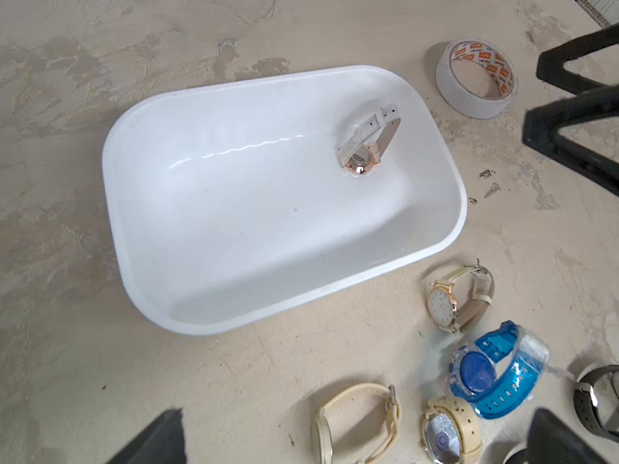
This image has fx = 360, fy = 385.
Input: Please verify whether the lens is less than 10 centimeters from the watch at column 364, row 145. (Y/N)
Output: N
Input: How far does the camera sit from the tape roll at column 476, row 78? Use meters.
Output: 0.397 meters
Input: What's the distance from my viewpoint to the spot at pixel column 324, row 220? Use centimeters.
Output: 31.4 centimeters
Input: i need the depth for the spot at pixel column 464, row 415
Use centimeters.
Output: 22.9 centimeters
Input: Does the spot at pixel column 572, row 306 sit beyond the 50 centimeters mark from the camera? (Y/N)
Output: N
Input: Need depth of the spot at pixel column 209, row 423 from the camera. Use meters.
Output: 0.260 meters
